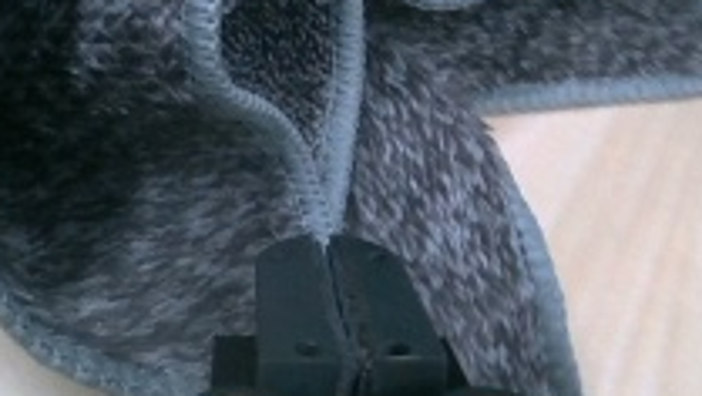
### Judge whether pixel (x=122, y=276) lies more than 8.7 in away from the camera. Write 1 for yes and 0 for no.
0

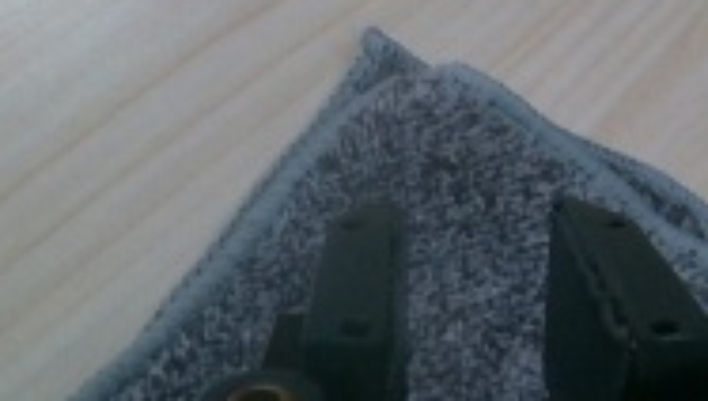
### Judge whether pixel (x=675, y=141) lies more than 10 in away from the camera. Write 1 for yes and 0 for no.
0

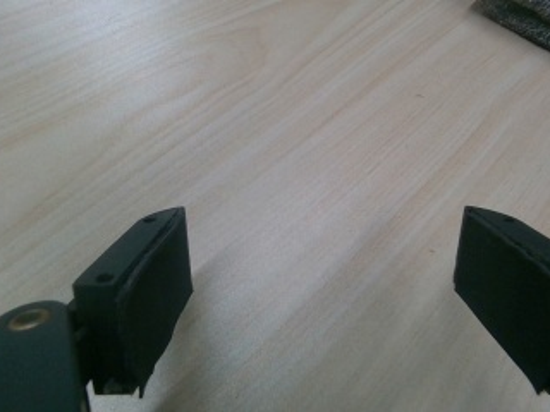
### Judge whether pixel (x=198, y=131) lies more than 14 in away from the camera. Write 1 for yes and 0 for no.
0

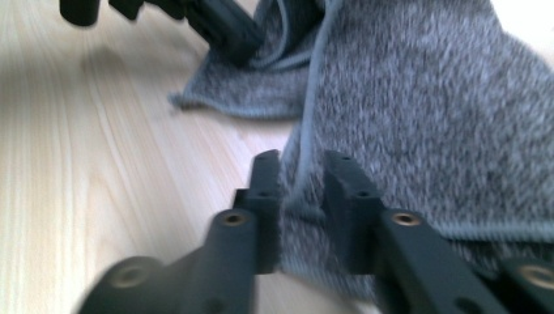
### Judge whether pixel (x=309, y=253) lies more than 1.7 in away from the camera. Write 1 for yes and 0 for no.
1

